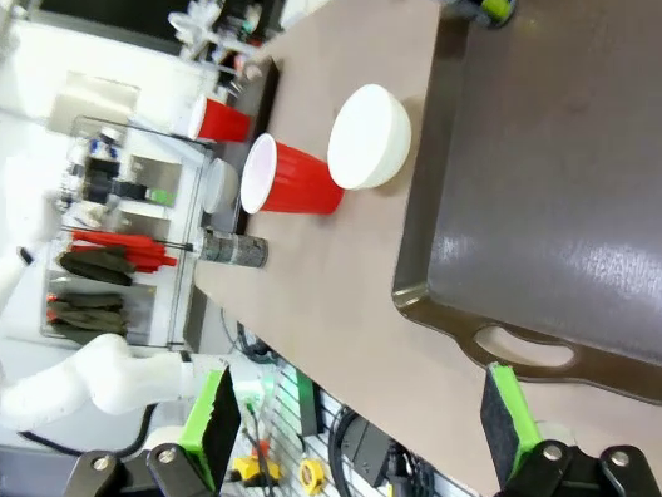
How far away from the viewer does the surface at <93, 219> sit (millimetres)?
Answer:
3421 millimetres
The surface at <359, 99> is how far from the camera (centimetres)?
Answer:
47.1 centimetres
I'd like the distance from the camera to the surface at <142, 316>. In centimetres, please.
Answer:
384.1 centimetres
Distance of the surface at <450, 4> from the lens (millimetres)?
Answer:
348 millimetres
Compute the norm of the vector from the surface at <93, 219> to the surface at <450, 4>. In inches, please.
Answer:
145.9 inches
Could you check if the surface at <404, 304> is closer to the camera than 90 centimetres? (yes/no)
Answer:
yes
